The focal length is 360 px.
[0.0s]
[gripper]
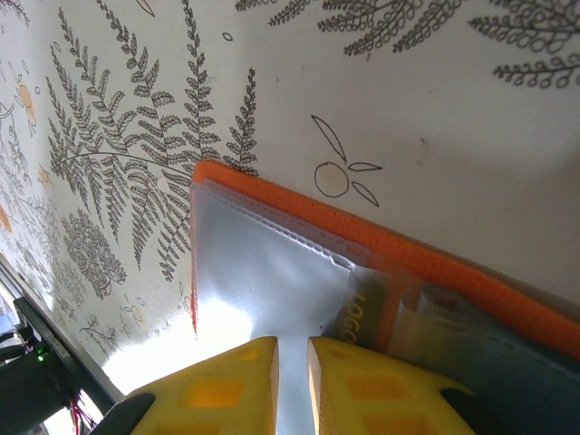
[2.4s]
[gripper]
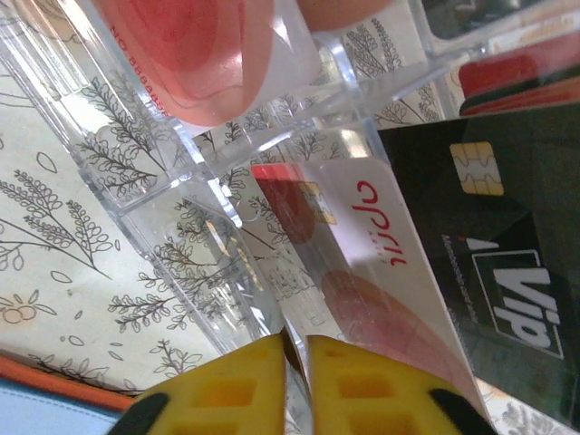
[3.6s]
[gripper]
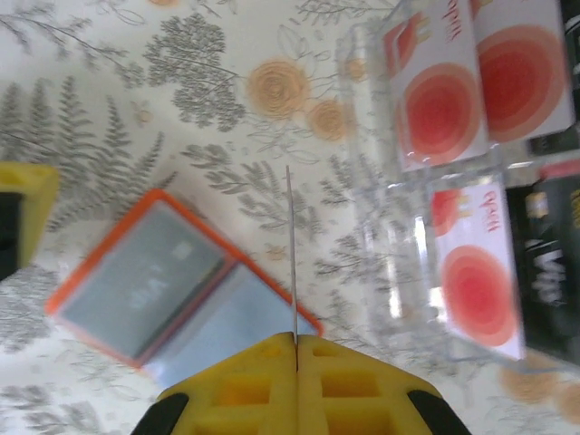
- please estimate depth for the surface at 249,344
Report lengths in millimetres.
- approx. 229 mm
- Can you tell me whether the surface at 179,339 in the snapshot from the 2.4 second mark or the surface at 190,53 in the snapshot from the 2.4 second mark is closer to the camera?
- the surface at 190,53 in the snapshot from the 2.4 second mark
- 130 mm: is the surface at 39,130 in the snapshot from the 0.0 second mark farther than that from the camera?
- yes
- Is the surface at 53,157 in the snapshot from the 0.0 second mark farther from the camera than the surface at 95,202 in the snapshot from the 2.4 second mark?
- yes
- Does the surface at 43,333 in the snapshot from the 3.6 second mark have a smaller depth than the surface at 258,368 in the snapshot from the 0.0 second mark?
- no
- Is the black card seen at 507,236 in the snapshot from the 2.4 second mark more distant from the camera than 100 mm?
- no
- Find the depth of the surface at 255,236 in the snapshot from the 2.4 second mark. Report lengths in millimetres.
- approx. 131 mm
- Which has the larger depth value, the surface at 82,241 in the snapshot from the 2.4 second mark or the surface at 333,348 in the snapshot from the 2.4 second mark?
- the surface at 82,241 in the snapshot from the 2.4 second mark
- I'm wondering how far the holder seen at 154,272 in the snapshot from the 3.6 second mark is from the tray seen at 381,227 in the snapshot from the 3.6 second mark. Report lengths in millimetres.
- approx. 150 mm
